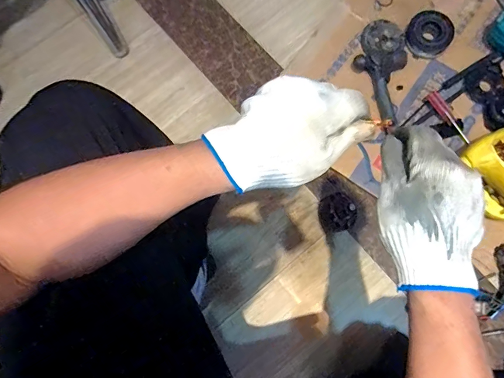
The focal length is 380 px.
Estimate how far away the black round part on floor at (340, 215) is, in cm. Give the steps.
Endpoints: (337, 191), (337, 232)
Actual size ~ 8.3 cm
Size in the image = 232 - 191 = 41 px
Depth = focal length * actual size / size in the image = 380 * 8.3 / 41 = 76.9 cm
